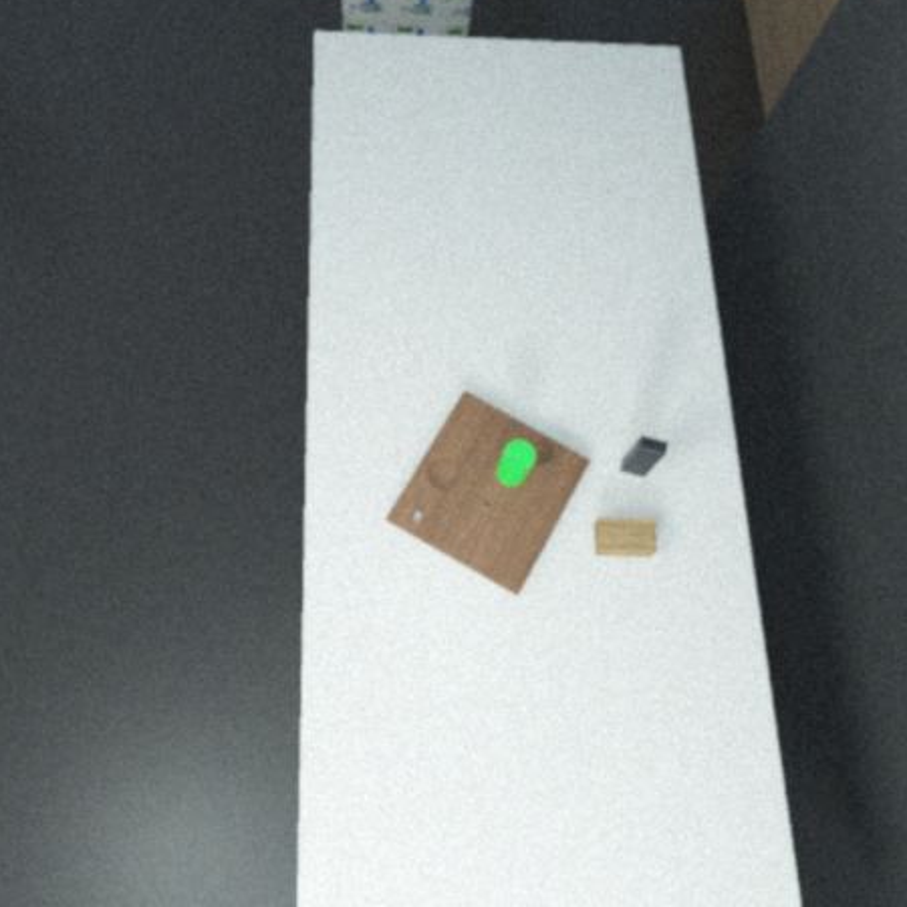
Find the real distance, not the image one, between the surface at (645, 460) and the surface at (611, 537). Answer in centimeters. 9.7
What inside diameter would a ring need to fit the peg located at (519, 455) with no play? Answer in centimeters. 3.5
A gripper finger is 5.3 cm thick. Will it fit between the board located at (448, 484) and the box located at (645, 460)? No
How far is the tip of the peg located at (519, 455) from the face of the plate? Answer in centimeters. 6.0
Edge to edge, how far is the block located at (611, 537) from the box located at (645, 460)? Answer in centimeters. 5.7
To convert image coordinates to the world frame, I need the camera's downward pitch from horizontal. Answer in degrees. 71
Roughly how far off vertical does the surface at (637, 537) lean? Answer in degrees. 90
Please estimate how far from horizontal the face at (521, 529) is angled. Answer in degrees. 0
